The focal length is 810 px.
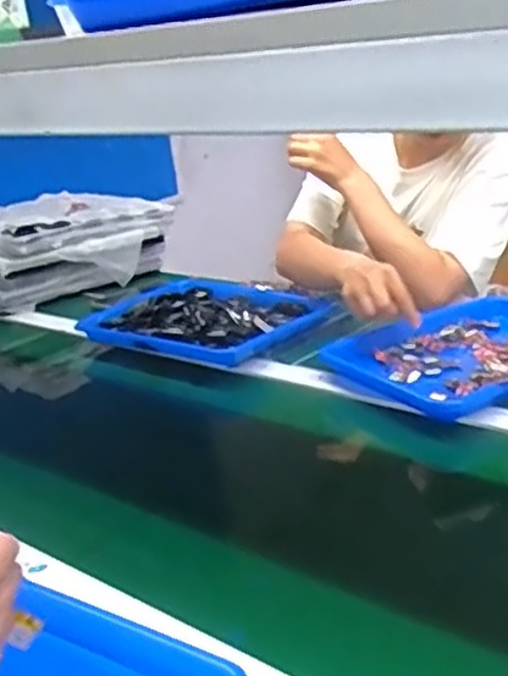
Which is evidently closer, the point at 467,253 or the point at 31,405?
the point at 467,253

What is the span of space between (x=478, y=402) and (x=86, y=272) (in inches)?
31.98

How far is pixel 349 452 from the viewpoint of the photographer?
1.26 metres

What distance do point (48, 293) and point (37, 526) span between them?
664mm

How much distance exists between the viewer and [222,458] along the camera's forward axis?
6.888 feet

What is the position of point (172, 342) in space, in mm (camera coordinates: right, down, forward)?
(-108, 6, 1088)

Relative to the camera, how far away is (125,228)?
1.47 meters

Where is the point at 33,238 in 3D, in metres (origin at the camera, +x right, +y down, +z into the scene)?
(-0.371, -0.168, 1.389)

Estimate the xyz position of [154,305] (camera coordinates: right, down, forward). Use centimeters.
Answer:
(-14.5, -4.7, 119.4)

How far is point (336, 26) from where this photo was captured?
1.130ft

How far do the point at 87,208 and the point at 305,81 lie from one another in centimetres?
113.7

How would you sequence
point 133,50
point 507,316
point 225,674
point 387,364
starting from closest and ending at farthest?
point 133,50 < point 225,674 < point 387,364 < point 507,316

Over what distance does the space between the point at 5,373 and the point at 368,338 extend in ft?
2.31

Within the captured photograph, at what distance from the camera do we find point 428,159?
1.22 metres

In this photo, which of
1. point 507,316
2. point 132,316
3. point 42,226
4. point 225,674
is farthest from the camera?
point 42,226

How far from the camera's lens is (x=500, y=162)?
1168 mm

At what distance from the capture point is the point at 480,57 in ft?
1.04

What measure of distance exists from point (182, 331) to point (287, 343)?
0.493 ft

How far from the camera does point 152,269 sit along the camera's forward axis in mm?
1492

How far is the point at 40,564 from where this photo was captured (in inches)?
27.52

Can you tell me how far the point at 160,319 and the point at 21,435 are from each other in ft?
2.04

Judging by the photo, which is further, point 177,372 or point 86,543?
point 177,372

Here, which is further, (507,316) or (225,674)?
(507,316)
